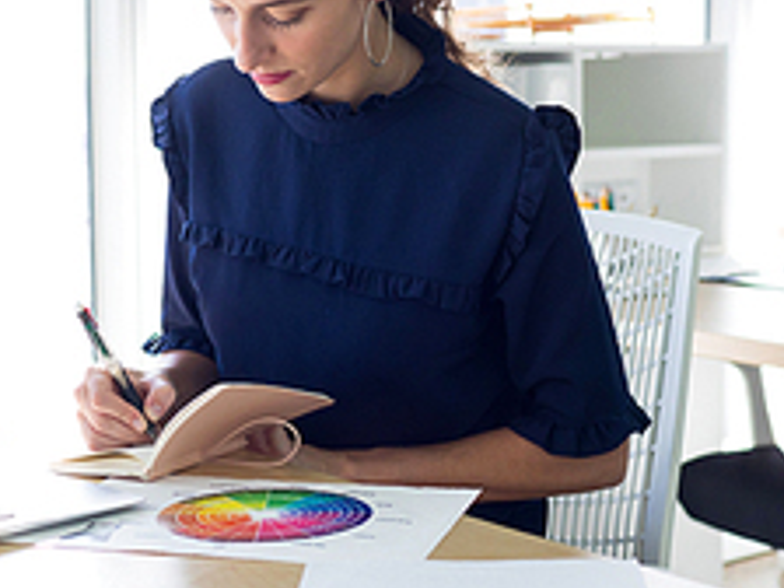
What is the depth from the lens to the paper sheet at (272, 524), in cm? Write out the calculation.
Edges: (24, 538), (430, 555)
True size across the line of sight ≈ 30.5 cm
Size in the image = √((430 - 24)² + (555 - 538)²) = 406 px
Focal length ≈ 1470 px
Distance = focal length × true size / size in the image = 1470 × 30.5 / 406 = 110.4 cm
